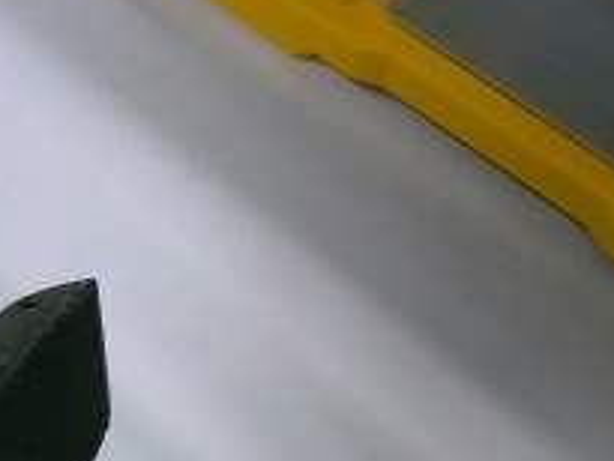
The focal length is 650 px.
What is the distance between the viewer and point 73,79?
0.697 ft

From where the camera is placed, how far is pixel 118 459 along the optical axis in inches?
6.12

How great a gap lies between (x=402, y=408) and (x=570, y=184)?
0.254 ft

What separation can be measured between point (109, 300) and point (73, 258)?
0.017 meters

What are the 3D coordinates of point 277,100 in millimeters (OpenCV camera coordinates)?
(-9, -42, 213)

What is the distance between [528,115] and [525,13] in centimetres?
3.0

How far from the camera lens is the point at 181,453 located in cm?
15.7

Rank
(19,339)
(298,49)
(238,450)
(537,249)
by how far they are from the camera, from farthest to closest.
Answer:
(298,49), (537,249), (238,450), (19,339)

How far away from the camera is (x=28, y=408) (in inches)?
2.93

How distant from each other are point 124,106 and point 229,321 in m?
0.081

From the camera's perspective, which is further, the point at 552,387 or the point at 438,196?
the point at 438,196

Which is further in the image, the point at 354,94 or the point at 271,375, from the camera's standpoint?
the point at 354,94

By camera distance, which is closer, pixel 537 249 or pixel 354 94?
pixel 537 249

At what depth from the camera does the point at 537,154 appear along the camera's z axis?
0.598ft

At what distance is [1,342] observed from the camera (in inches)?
3.03

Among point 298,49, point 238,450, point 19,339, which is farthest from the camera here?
point 298,49

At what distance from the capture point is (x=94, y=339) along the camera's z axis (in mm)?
92

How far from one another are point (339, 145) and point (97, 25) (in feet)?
0.306

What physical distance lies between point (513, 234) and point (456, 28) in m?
0.062

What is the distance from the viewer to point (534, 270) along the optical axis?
7.41 inches

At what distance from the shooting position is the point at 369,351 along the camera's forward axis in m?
0.173

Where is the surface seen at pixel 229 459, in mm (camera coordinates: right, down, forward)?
(-19, 57, 157)

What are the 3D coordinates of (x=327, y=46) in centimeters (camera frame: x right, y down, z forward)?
(0.7, -5.7, 20.6)
